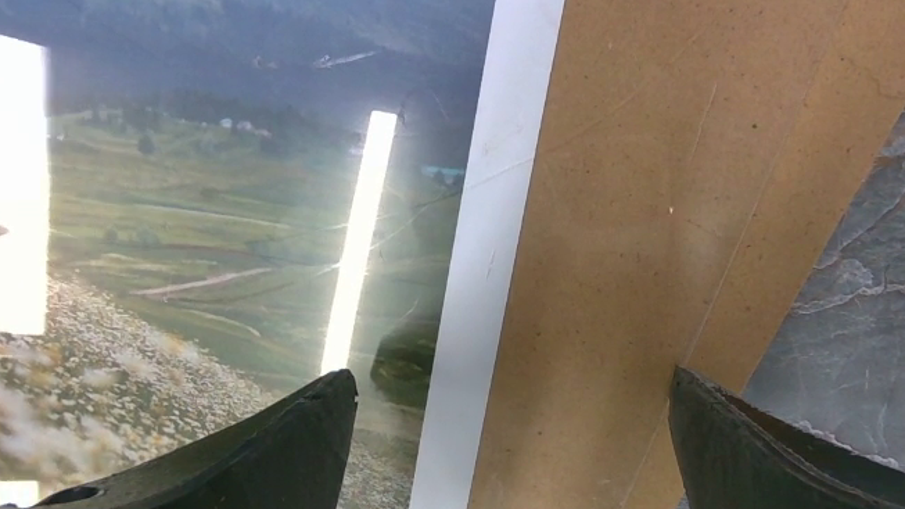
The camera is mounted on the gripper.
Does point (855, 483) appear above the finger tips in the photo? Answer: No.
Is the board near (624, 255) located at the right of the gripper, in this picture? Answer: yes
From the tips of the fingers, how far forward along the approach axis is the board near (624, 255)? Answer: It's 3 cm.
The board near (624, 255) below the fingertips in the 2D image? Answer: No.
